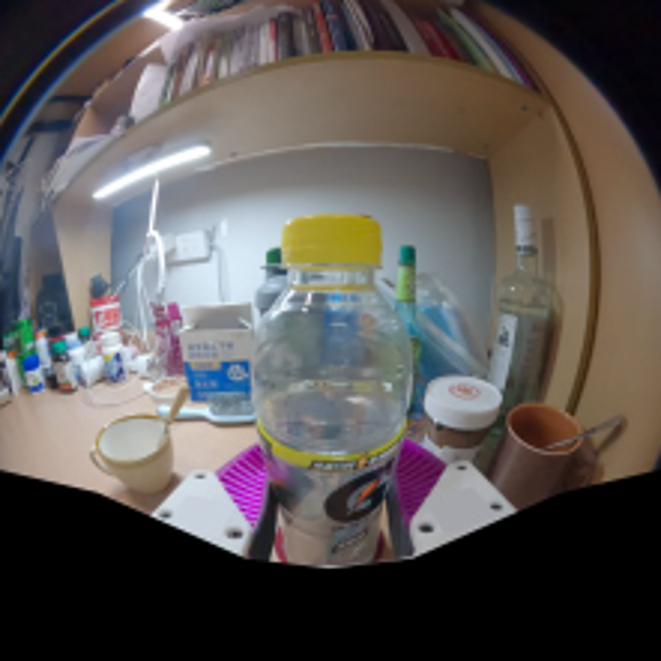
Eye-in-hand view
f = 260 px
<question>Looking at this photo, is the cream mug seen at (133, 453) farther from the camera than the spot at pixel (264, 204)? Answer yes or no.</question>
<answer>no</answer>
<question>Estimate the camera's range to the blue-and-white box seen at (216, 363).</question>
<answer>~40.7cm</answer>
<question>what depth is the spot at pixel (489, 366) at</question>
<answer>~31.9cm</answer>
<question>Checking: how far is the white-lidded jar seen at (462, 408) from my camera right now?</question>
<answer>~20.7cm</answer>
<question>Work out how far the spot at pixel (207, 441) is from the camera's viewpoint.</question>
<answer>~30.8cm</answer>
